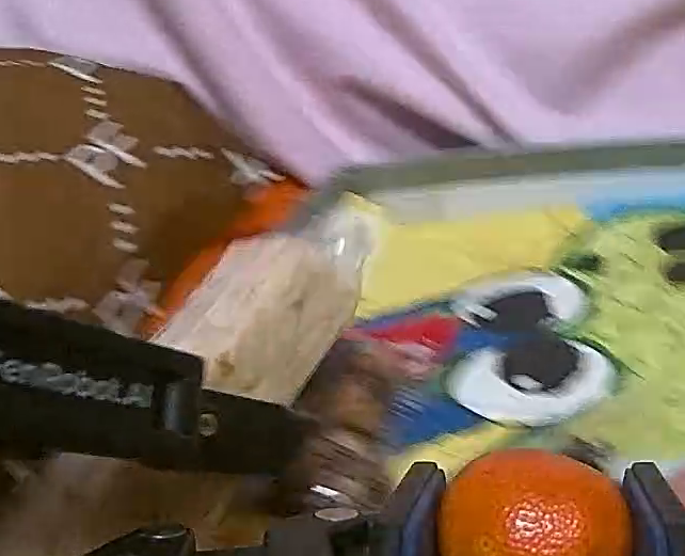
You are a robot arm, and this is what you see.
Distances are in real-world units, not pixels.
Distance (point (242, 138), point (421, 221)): 10.2 cm
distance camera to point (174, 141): 37.4 cm
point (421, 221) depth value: 36.6 cm
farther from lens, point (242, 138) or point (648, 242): Point (242, 138)
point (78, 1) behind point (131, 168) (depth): 6.7 cm
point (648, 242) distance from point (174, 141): 22.2 cm
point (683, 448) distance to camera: 21.0 cm
